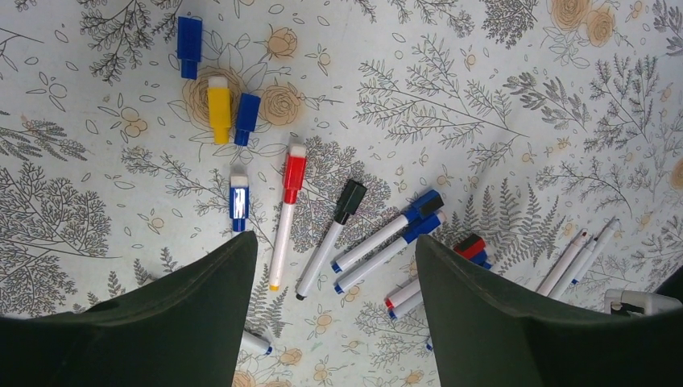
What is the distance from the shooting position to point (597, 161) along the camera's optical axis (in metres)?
0.343

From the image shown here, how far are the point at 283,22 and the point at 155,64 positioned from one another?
0.082m

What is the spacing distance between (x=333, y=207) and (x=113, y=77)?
164 mm

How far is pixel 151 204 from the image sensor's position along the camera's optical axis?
0.229 meters

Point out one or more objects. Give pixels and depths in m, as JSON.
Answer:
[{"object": "yellow cap", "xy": [217, 109], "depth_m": 0.213}, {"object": "red-capped pen", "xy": [288, 211], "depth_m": 0.250}, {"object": "black-capped pen", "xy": [332, 234], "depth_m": 0.267}, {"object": "blue cap", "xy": [189, 45], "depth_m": 0.199}]

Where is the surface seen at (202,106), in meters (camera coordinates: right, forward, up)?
(-0.090, 0.220, 0.058)

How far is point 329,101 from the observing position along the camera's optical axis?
244 millimetres

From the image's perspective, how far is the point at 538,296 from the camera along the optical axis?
0.082 meters

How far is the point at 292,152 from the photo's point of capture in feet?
0.772

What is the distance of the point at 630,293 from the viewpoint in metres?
0.198

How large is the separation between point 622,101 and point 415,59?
227 mm

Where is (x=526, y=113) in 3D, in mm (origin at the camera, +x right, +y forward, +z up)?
(159, 298, 73)

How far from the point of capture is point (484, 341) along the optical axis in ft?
0.263

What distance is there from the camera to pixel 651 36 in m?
0.315

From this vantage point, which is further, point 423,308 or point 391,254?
point 423,308

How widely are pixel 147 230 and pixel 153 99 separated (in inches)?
3.41

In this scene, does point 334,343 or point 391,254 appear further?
point 334,343

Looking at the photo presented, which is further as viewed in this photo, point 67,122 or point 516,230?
point 516,230
